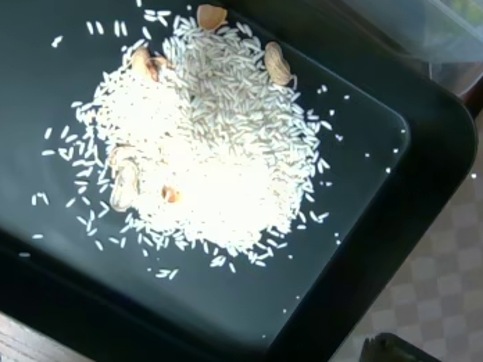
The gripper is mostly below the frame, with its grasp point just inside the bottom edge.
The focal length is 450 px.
Approach-axis distance from fingertips to the black tray @ [222, 337], please. Give it in inches. Just the number. 4.9
Does the black tray @ [222, 337] lie left or right of the jaws? right
